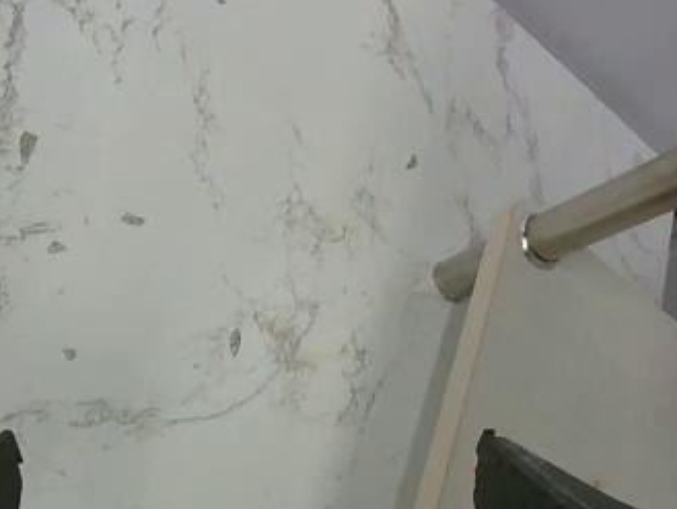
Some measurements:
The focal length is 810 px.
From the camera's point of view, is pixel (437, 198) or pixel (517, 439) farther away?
Pixel (437, 198)
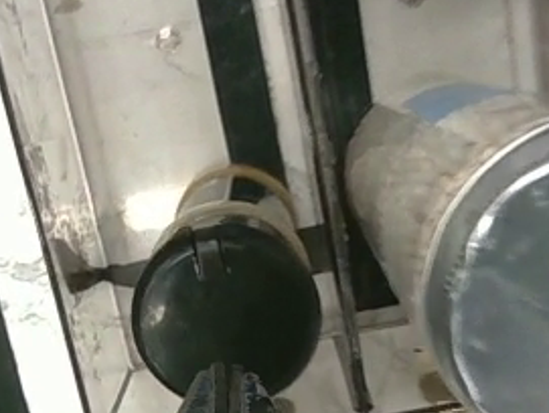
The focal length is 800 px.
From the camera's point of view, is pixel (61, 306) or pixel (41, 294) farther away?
Pixel (41, 294)
